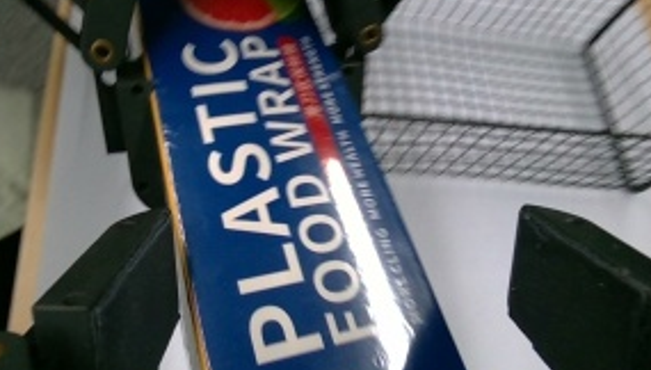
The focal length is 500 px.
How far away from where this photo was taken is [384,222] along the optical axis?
0.093m

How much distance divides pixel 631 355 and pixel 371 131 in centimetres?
29.2

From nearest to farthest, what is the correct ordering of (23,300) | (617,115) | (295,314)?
(295,314)
(23,300)
(617,115)

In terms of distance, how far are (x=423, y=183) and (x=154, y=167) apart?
0.265 metres

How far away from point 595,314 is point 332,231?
4.9 cm

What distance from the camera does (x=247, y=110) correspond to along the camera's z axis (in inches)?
3.99

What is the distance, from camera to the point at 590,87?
43.3cm

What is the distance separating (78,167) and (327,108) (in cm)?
25.2

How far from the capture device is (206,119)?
0.321 ft

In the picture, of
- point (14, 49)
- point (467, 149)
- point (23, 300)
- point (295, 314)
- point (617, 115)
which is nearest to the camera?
point (295, 314)

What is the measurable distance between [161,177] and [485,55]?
0.367m

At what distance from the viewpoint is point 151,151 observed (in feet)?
0.368

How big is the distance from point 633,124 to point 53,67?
0.452m

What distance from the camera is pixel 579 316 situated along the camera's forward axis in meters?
0.094

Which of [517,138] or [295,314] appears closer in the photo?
[295,314]

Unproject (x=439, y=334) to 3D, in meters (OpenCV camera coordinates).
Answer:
(0.019, 0.025, 0.082)

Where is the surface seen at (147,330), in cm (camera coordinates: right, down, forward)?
(-3.3, 2.7, 8.9)

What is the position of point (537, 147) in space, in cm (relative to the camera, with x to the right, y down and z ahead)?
(16.4, -2.9, 39.3)

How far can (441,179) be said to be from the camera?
0.362 metres

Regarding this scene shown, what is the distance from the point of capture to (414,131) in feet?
1.229

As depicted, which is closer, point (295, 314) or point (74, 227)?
point (295, 314)

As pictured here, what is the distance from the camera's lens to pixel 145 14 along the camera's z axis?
116mm

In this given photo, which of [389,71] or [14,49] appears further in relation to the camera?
[14,49]
